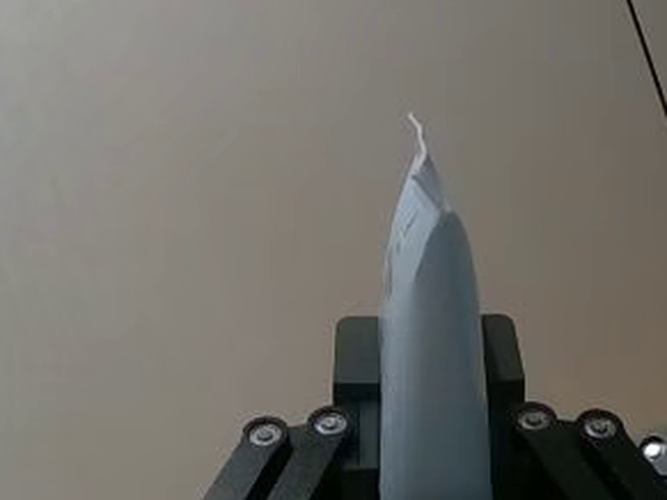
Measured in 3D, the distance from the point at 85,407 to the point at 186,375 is 45 mm.
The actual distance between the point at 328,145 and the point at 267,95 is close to 40 mm.
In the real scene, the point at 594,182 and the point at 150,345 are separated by 278 mm, point to point.
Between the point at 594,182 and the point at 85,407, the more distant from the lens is the point at 594,182.
